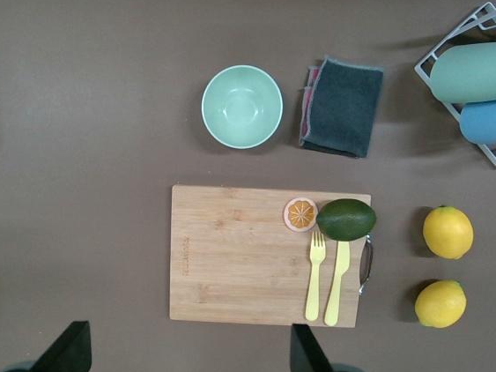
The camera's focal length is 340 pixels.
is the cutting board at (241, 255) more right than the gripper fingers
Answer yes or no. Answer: yes
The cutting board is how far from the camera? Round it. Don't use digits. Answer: fifty-eight centimetres
